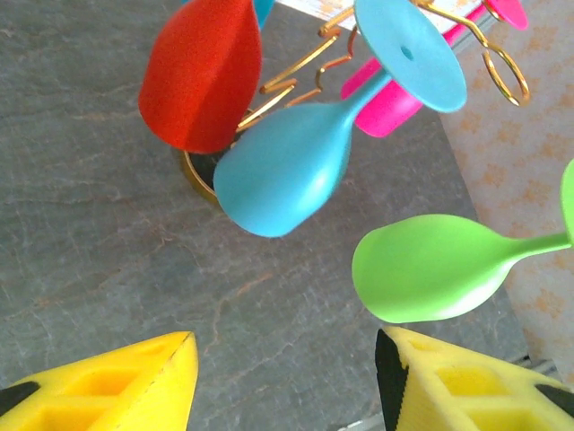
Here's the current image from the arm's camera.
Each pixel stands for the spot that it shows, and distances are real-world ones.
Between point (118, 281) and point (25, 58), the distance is 10.5 in.
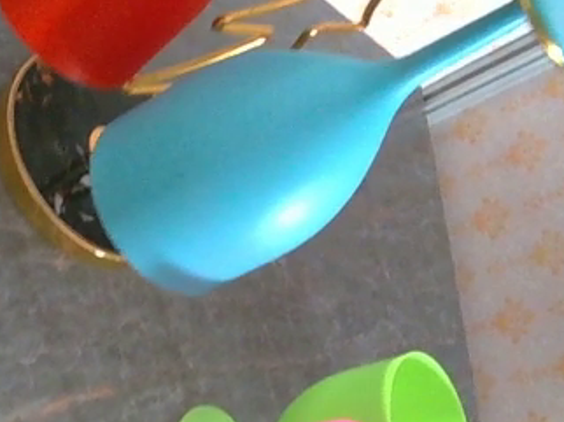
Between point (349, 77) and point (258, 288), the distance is 13.7 in.
